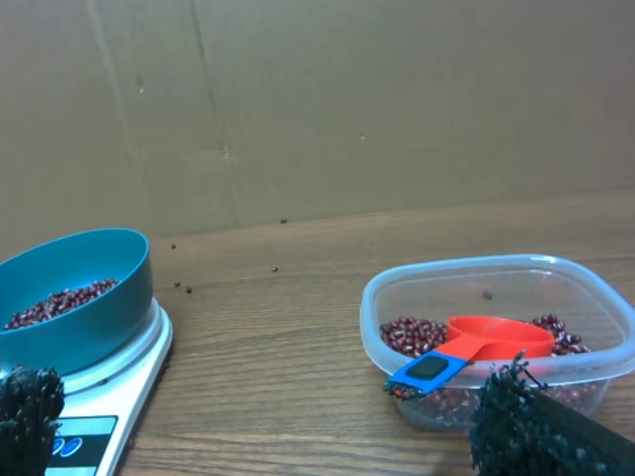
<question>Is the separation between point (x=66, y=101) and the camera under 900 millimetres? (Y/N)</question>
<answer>Y</answer>
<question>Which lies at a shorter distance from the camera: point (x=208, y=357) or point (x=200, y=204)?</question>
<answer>point (x=208, y=357)</answer>
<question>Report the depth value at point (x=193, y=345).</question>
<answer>405 millimetres</answer>
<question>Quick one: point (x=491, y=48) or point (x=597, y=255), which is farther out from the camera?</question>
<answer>point (x=491, y=48)</answer>
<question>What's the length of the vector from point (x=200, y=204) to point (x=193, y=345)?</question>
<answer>284 millimetres</answer>
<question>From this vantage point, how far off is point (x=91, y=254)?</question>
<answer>427 millimetres</answer>
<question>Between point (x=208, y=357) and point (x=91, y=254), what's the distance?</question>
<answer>169 millimetres</answer>
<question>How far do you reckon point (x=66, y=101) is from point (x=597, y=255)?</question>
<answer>685 millimetres</answer>
